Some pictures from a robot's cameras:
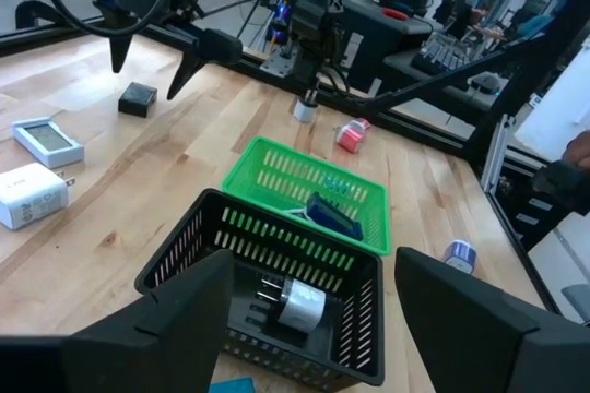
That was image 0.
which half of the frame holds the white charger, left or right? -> left
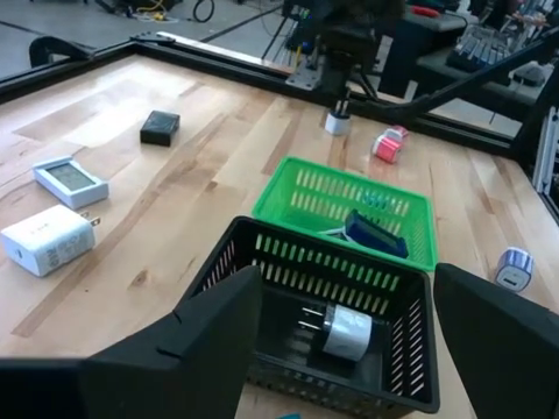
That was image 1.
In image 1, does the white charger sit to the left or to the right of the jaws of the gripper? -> left
